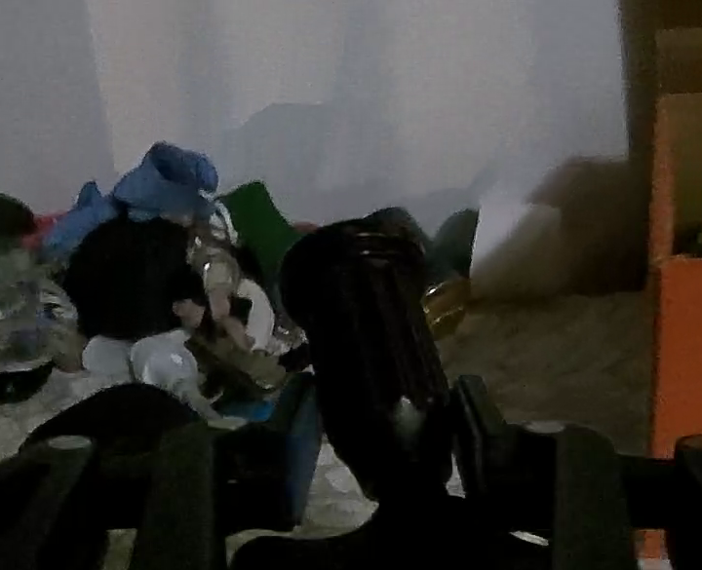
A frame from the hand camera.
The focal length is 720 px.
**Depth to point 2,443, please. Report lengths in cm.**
31.6 centimetres

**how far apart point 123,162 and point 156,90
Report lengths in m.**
0.058 metres

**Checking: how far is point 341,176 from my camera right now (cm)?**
43.8 centimetres

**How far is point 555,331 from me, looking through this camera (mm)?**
347 millimetres

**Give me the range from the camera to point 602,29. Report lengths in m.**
0.359 metres

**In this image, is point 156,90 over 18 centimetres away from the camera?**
yes

